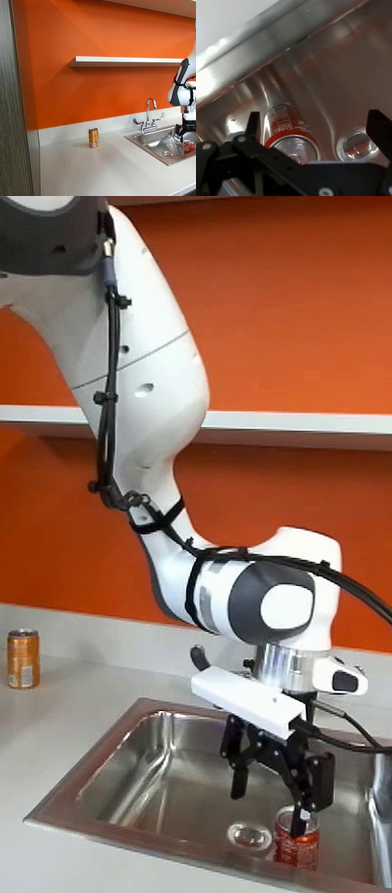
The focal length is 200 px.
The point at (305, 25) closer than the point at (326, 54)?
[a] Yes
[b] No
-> a
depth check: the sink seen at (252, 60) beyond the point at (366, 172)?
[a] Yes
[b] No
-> a
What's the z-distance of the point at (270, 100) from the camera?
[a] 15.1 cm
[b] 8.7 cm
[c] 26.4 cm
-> c
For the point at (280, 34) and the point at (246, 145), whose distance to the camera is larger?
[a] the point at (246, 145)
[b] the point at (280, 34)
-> b
